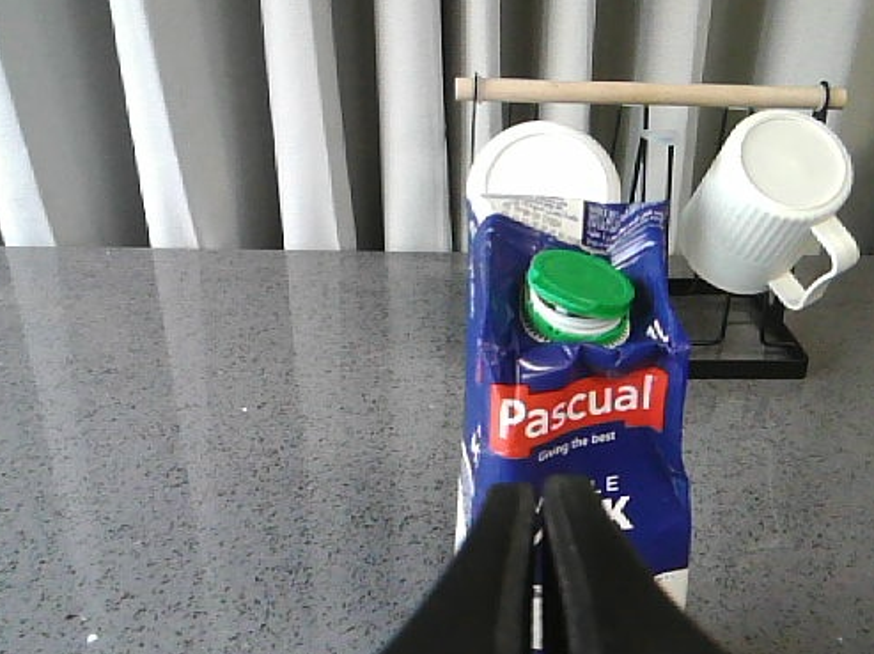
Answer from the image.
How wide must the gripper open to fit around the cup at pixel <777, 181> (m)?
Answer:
0.098 meters
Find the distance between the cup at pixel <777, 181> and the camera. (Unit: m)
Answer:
0.490 meters
